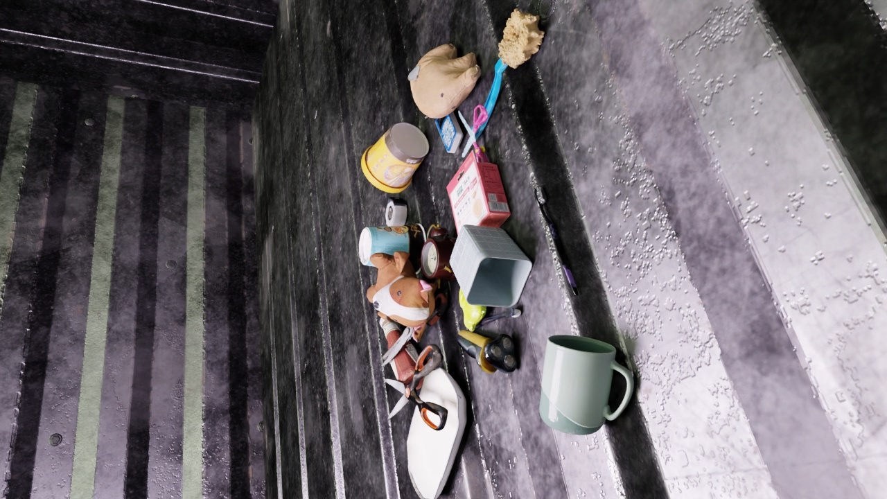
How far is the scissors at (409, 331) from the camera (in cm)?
127.6
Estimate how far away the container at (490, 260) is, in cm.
100.3
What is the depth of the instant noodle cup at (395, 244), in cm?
134.0
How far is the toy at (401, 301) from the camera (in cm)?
122.3
